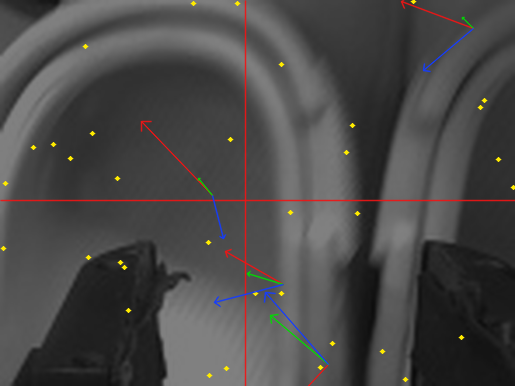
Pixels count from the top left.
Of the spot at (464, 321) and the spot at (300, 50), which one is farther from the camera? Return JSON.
{"answer": "spot at (300, 50)"}
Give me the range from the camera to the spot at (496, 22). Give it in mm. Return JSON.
{"answer_mm": 134}
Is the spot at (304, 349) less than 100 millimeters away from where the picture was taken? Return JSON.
{"answer": false}
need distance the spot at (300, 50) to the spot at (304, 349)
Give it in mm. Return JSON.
{"answer_mm": 54}
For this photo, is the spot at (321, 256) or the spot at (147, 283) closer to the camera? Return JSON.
{"answer": "spot at (147, 283)"}
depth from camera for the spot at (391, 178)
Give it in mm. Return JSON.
{"answer_mm": 140}
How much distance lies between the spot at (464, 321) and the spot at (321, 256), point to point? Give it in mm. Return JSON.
{"answer_mm": 51}
